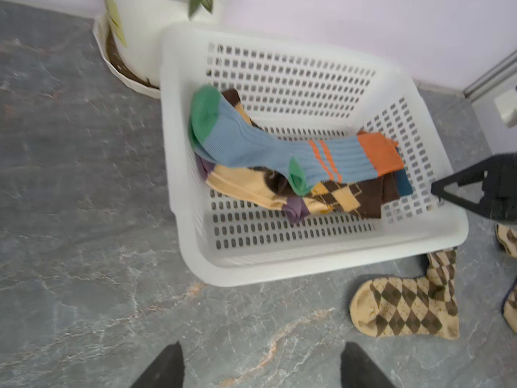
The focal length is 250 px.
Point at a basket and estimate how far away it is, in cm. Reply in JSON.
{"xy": [312, 91], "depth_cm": 35.9}
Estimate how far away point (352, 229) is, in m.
0.389
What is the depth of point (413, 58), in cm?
53.6
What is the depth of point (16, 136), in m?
0.281
